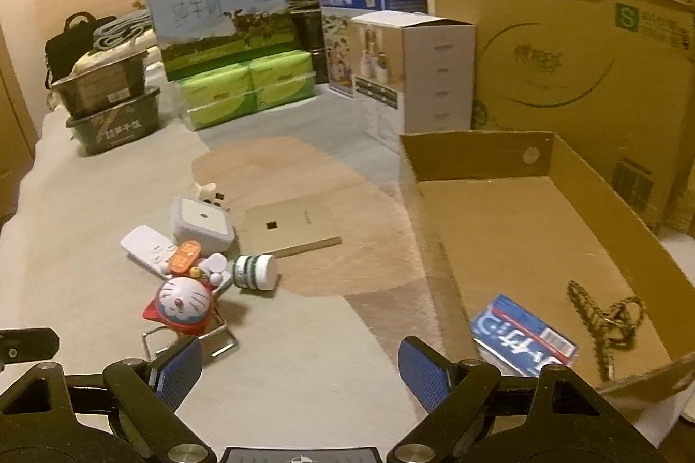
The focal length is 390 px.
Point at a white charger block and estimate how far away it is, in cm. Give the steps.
Pixel: (199, 222)
Endpoints: (171, 220), (234, 236)
Span in the image = √((234 - 171)² + (236 - 220)²) = 65 px
Physical span ≈ 6.4 cm
Depth = focal length · physical span / span in the image = 390 · 6.4 / 65 = 38.4 cm
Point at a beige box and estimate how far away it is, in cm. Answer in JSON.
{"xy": [412, 63], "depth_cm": 42.9}
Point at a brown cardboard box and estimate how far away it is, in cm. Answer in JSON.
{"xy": [513, 215], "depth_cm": 38.1}
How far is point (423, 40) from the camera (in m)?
0.416
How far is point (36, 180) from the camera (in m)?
0.656
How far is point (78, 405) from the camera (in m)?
0.073
